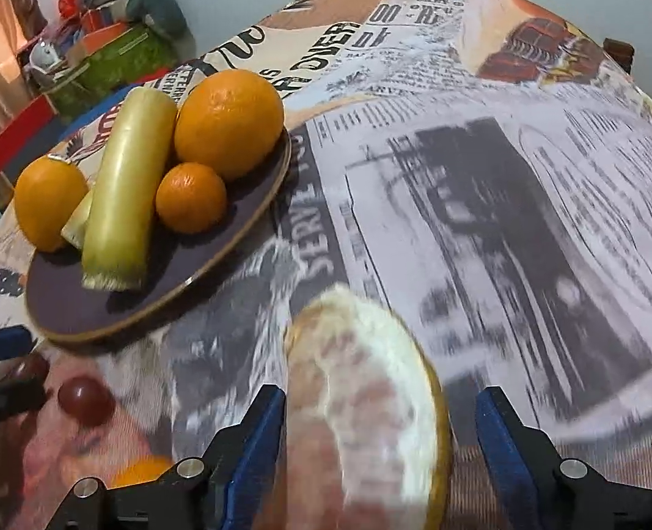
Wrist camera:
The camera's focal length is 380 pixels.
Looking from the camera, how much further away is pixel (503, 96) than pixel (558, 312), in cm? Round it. around 10 cm
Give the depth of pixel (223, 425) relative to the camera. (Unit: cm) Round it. around 12 cm
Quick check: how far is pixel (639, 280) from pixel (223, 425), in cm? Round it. around 19 cm
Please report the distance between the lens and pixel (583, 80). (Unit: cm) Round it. around 26 cm
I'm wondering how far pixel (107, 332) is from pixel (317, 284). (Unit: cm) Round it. around 10 cm
